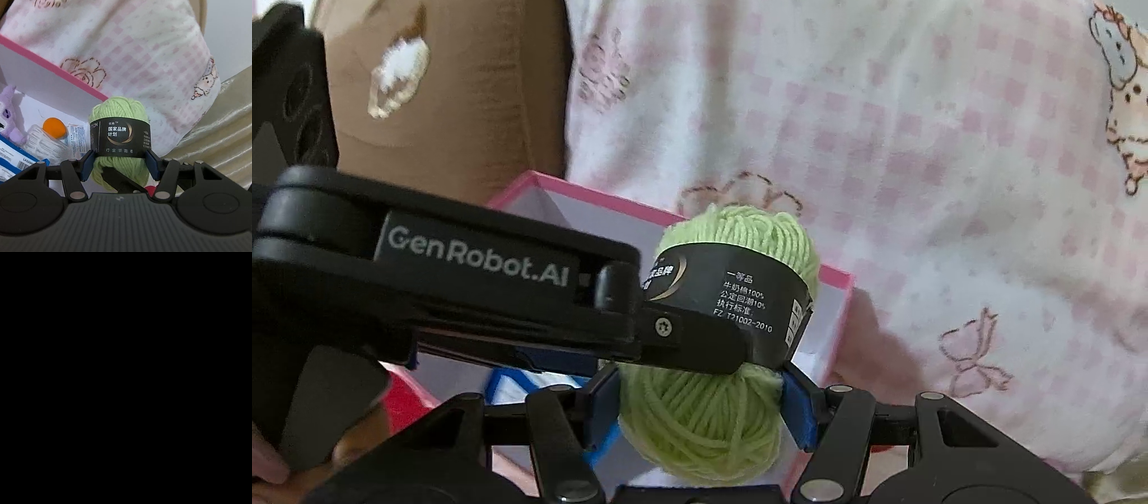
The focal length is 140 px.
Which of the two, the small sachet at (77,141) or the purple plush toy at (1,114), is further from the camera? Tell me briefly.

The small sachet, by depth.

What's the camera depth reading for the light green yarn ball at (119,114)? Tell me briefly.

Roughly 0.147m.

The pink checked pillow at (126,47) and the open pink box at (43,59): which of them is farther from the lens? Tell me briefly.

The pink checked pillow, I'd say.

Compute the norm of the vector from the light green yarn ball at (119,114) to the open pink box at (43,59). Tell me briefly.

It's about 0.151m.

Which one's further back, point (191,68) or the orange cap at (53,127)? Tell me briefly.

I'd go with point (191,68).

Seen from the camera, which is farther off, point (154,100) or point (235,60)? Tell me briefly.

That's point (235,60).

